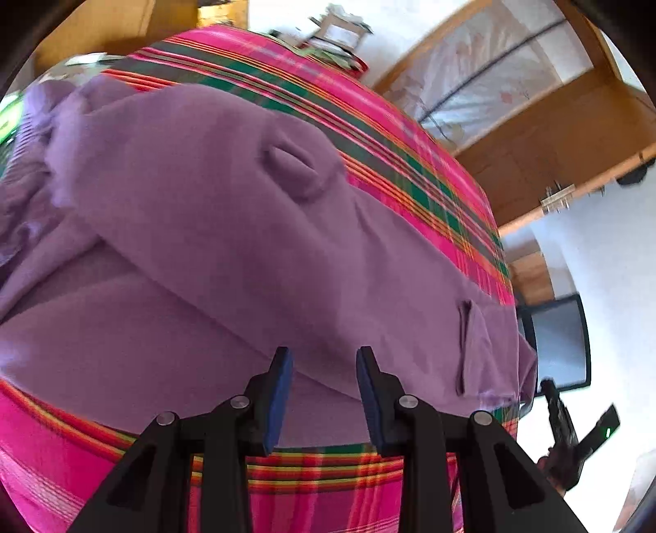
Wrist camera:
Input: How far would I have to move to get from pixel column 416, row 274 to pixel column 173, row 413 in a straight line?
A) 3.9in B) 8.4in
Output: B
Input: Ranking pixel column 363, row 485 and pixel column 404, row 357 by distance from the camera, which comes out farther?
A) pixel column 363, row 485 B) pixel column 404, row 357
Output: B
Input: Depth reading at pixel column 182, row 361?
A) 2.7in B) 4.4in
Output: B
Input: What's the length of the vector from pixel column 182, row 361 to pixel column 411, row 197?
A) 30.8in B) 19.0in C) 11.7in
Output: C
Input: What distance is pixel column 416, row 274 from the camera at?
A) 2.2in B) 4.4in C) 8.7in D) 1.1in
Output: C
